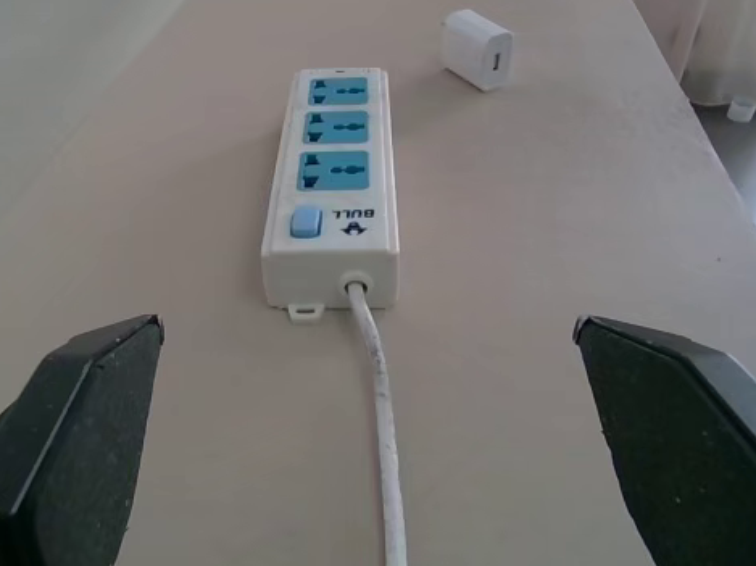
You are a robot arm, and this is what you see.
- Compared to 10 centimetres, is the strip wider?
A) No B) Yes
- A
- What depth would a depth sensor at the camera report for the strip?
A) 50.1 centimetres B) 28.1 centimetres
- B
